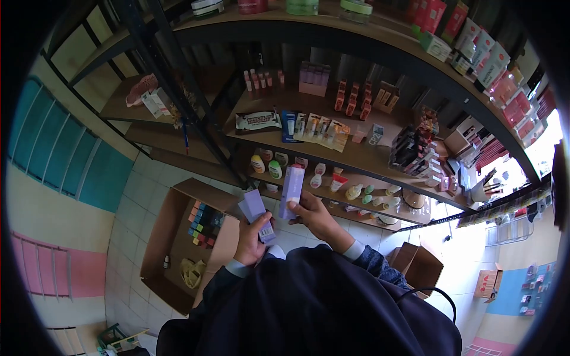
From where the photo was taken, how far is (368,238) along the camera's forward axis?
1306mm

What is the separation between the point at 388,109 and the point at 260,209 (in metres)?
0.624

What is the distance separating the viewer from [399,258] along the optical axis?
998mm

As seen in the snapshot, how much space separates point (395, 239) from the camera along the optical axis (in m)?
1.270

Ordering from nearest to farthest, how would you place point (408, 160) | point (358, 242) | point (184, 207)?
point (358, 242) → point (408, 160) → point (184, 207)

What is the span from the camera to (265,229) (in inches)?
14.91

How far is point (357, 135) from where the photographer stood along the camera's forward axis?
0.546 meters

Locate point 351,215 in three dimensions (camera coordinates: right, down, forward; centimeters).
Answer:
(49.4, 23.6, 130.9)

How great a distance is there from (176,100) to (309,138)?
1.542ft

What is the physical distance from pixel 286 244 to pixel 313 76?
1.108 meters

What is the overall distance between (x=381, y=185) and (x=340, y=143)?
0.507 m

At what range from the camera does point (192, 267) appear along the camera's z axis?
2.607 feet

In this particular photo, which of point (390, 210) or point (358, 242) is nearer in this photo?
point (358, 242)

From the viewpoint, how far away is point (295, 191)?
384 mm

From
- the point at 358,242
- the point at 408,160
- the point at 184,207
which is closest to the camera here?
the point at 358,242

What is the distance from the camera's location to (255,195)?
384 millimetres

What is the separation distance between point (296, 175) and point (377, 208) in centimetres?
77.8

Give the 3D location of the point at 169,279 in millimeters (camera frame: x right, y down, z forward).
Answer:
(-621, 508, 730)

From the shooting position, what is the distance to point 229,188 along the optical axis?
1458 millimetres

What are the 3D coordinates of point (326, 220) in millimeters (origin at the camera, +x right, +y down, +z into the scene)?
(82, 73, 359)

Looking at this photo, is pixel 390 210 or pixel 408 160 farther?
pixel 390 210

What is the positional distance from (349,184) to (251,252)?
70.6cm
